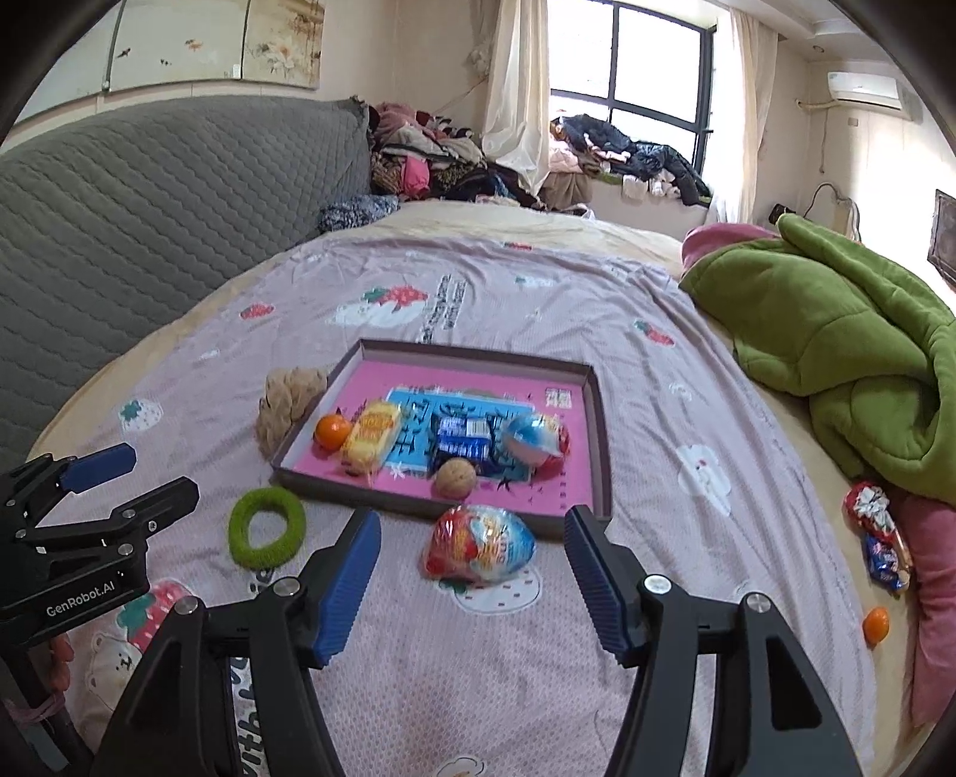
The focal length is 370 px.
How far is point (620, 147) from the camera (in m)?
2.114
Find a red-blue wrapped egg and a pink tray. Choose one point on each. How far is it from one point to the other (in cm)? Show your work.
Red-blue wrapped egg: pixel (478, 543), depth ≈ 23.3 cm
Pink tray: pixel (589, 418), depth ≈ 39.1 cm
Gap in the image plane ≈ 14.8 cm
Depth gap = 39.1 − 23.3 = 15.8 cm
Total distance = √(gap in the image plane² + depth gap²) = √(14.8² + 15.8²) = 21.6 cm
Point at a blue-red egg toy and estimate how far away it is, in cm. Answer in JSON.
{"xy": [531, 442], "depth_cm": 30.6}
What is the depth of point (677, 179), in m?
1.991
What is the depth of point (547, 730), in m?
0.164
